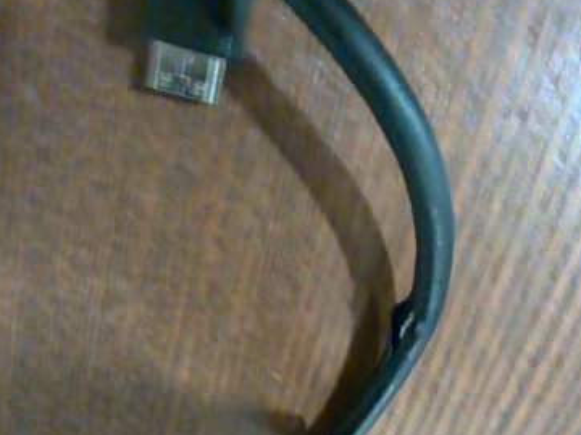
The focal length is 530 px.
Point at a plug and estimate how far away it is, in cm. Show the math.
Position in the image: (197, 10)
Edges: (149, 41), (244, 41)
Size in the image = 244 - 149 = 95 px
Physical size ≈ 1.5 cm
Depth = focal length · physical size / size in the image = 530 · 1.5 / 95 = 8.4 cm
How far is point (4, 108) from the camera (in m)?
0.084
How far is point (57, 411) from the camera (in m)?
0.101
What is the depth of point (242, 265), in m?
0.092
